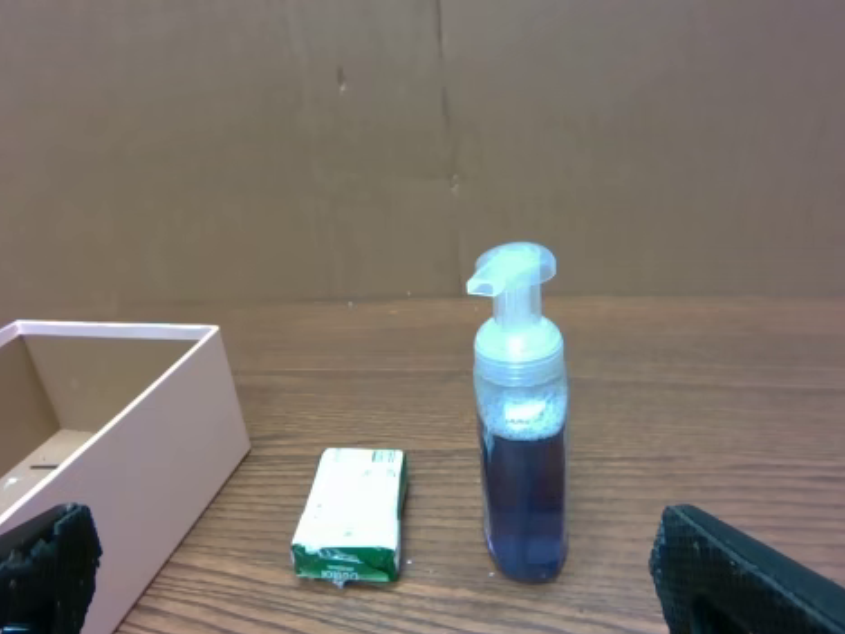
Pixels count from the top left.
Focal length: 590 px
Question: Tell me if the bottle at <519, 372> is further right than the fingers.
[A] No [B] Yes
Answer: B

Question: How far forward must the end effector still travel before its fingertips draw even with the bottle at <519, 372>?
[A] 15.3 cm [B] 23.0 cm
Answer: A

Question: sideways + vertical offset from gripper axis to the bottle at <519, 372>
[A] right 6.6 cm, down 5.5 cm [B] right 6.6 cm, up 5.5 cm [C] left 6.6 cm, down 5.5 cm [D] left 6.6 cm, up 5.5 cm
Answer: A

